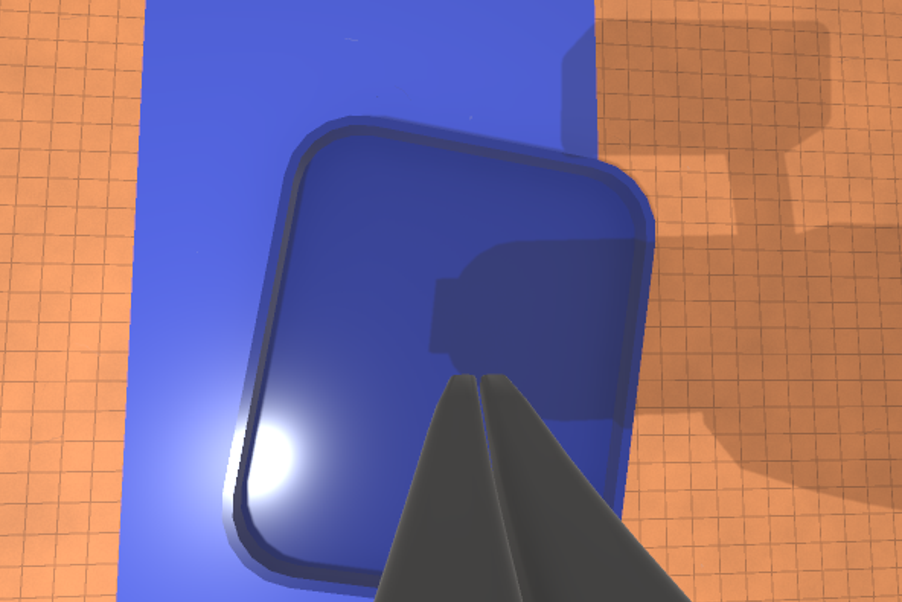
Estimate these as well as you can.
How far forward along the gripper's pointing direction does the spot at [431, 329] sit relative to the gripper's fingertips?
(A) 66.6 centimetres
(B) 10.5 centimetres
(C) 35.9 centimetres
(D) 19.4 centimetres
B
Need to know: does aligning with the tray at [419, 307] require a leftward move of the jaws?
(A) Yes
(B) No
A
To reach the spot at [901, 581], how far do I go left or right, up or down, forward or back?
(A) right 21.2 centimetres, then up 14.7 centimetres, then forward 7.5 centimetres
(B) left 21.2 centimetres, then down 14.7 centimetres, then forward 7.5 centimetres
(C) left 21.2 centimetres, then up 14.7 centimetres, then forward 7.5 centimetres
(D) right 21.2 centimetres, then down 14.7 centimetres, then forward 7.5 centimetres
D
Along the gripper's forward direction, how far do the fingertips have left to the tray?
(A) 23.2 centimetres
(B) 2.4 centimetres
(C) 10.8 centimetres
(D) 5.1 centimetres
C
